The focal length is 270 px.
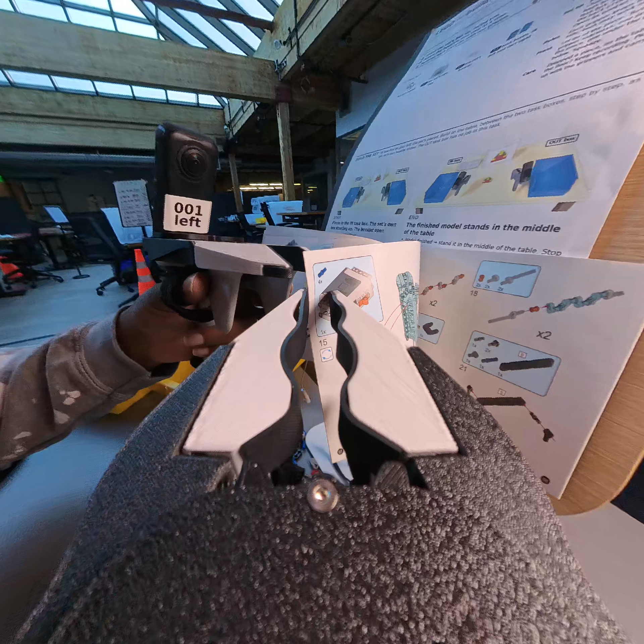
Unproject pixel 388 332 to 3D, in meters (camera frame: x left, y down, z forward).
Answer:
(-0.026, 0.004, 0.105)

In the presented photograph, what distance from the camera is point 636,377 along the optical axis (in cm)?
12.9

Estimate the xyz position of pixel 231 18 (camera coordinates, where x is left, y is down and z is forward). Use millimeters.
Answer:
(1369, -4605, 4106)

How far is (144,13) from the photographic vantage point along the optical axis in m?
4.543

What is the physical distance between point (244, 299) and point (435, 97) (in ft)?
0.926

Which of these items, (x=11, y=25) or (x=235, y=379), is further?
(x=11, y=25)

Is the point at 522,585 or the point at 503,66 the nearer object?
the point at 522,585

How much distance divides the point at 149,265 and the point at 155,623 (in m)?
3.032

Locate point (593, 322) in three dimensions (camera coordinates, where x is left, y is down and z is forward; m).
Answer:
(-0.142, 0.000, 0.141)

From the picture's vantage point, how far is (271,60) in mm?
4753

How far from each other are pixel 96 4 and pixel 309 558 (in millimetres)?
7569

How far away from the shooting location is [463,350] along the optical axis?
0.629ft

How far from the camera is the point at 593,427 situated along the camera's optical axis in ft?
0.448

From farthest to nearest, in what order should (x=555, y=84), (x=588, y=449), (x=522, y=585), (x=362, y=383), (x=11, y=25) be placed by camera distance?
(x=11, y=25)
(x=555, y=84)
(x=588, y=449)
(x=362, y=383)
(x=522, y=585)

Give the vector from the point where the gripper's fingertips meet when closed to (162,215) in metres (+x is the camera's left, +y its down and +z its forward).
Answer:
(0.136, -0.076, 0.078)

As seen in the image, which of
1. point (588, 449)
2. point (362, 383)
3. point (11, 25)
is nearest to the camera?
point (362, 383)

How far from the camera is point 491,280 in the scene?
0.184 m

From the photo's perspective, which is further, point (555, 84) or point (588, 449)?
point (555, 84)

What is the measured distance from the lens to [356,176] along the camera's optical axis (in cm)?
33.5

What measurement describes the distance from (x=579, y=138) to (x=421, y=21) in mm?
5252

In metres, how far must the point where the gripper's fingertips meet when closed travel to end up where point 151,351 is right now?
0.198

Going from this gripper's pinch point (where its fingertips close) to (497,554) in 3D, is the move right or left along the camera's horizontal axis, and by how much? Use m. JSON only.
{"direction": "right", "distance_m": 0.029}

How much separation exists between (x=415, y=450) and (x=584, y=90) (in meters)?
0.249

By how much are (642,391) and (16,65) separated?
6312mm

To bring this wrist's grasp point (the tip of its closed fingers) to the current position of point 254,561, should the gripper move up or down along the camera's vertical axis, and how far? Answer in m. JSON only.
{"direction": "down", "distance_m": 0.053}

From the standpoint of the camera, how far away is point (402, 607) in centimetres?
3.9

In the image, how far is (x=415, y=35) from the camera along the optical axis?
3.695m
